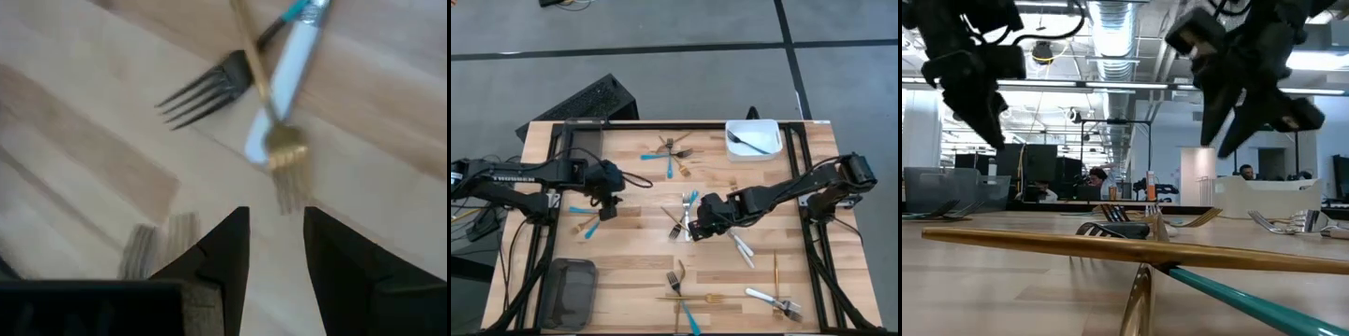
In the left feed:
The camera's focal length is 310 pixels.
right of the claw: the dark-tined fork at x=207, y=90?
no
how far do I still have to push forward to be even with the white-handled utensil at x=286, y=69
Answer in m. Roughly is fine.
The gripper's remaining advance to be level with the white-handled utensil at x=286, y=69 is 0.08 m.
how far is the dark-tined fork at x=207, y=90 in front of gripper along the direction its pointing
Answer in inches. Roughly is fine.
The fingertips would come level with the dark-tined fork at x=207, y=90 after a forward move of 4 in.
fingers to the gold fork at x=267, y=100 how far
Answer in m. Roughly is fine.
From the end effector fingertips to the gold fork at x=267, y=100 it is 0.09 m.
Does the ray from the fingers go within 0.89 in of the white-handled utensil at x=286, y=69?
no
